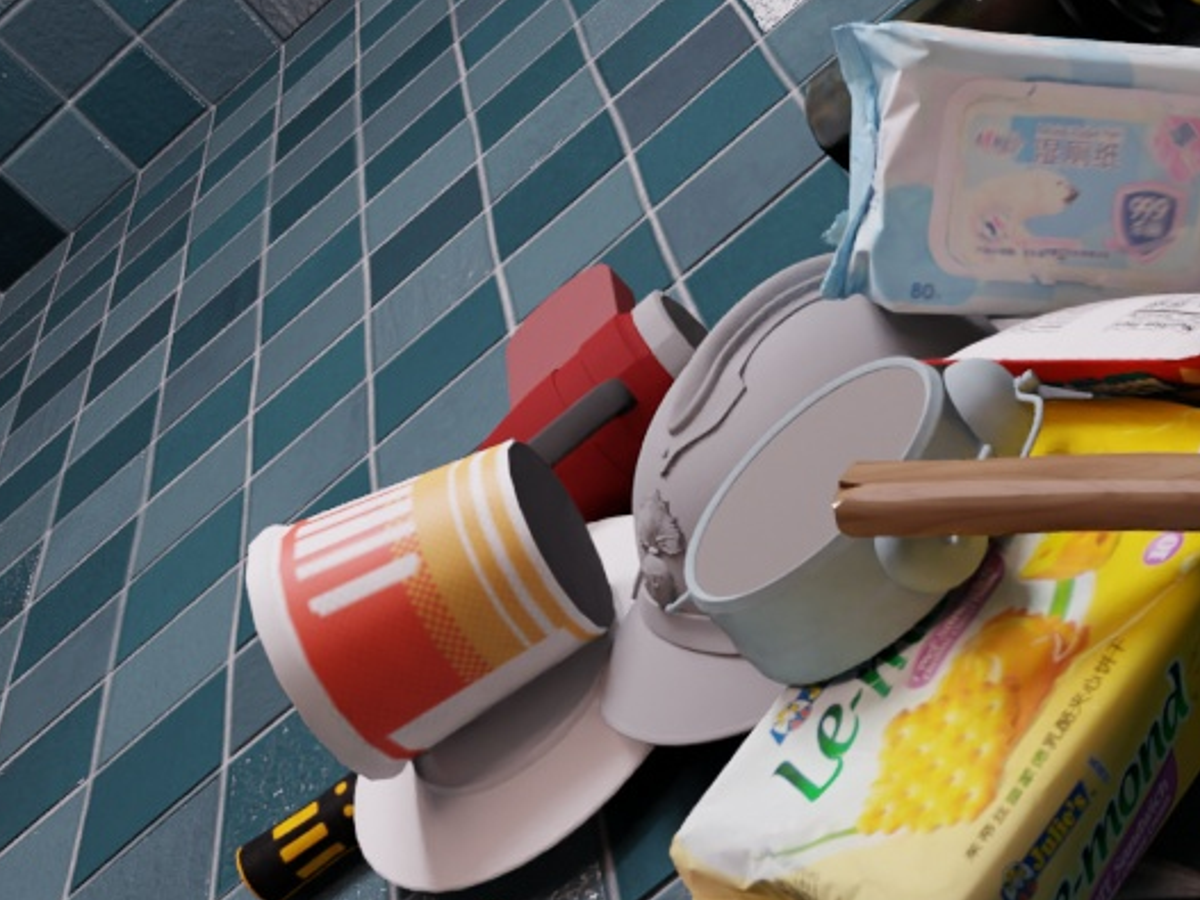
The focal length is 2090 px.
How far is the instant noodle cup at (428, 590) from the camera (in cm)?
93.0
